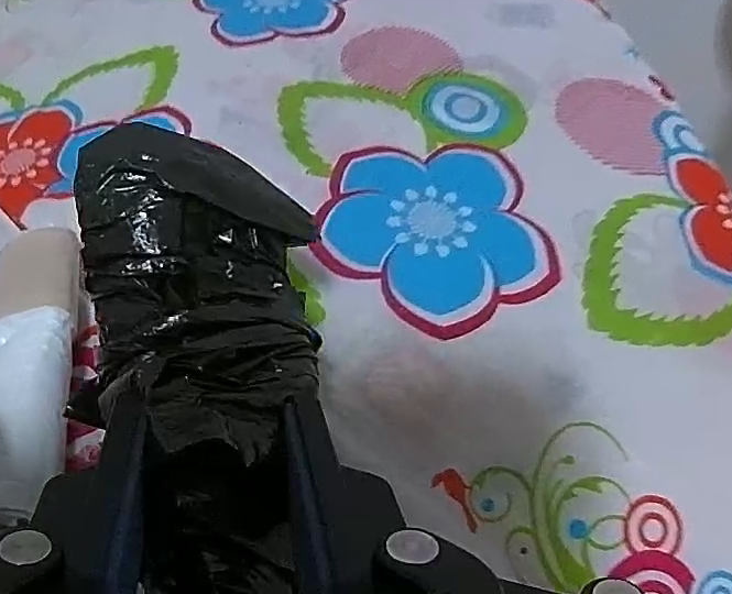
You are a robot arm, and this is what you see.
Relative to the camera, point column 390, row 449 sits at a depth of 171 millimeters.
From the flowered tablecloth located at column 440, row 67 to point column 159, row 388 it is 209 millimeters.
The Euclidean distance from point column 390, row 449 to point column 293, row 108 measures 148 millimeters.
The vector from point column 128, row 356 to point column 58, row 18 has a length of 277 millimeters.
In this image, the depth of the flowered tablecloth located at column 440, row 67 is roughly 280 millimeters.
